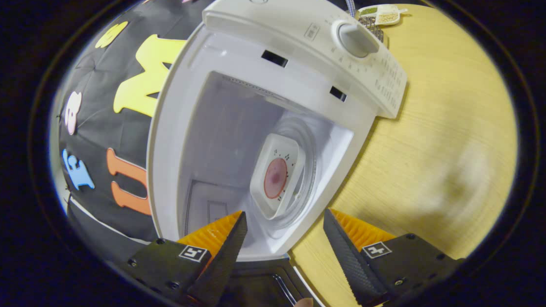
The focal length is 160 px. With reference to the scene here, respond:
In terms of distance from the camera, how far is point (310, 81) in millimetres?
130

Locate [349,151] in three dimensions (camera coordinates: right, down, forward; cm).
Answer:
(9.9, -0.3, 18.8)

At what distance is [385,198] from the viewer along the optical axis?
0.513ft

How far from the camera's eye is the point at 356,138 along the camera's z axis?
0.181 m

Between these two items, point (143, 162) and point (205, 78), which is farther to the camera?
point (143, 162)

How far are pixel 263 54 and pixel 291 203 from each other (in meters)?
0.249

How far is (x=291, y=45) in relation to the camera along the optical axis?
0.300 ft

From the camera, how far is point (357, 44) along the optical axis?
8.6 cm

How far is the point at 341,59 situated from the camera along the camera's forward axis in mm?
97

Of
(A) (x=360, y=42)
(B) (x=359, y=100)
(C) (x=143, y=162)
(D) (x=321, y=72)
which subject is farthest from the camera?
(C) (x=143, y=162)

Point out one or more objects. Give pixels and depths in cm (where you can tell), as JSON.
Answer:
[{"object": "oven", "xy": [277, 69], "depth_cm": 11.8}, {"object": "glass turntable", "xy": [307, 166]}, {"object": "food tray", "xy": [277, 176]}]

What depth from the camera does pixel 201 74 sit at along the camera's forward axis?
0.350 feet

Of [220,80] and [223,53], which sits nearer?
[223,53]

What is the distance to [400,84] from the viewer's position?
12.9 centimetres

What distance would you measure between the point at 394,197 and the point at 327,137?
13.7 cm

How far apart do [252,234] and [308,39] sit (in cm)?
38.1

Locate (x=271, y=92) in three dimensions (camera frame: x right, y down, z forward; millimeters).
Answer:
(-2, -61, 129)

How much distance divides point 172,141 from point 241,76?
94 millimetres
